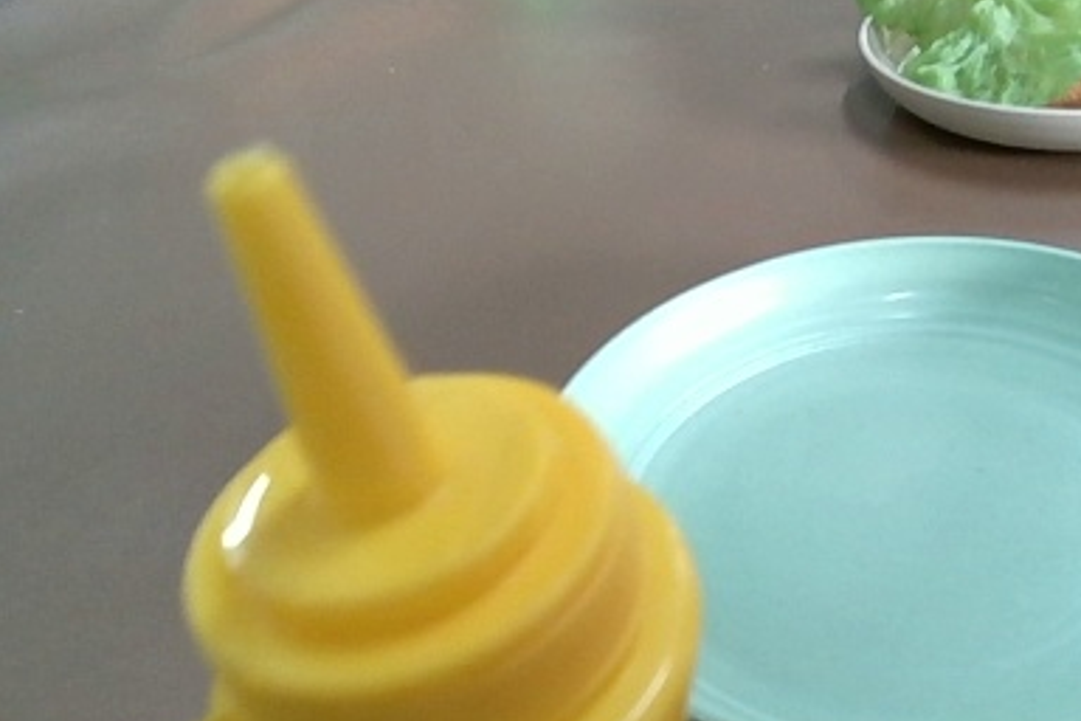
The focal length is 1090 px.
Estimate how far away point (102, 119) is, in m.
0.609
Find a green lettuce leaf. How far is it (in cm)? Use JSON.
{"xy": [1014, 26], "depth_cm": 44.8}
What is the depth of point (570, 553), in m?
0.086
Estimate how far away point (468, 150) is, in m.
0.514
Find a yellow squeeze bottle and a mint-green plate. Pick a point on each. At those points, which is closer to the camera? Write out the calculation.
Yellow squeeze bottle: at (446, 604), depth ≈ 8.1 cm
Mint-green plate: at (1000, 497), depth ≈ 28.7 cm
Compare the depths: 8.1 < 28.7
Closer: yellow squeeze bottle
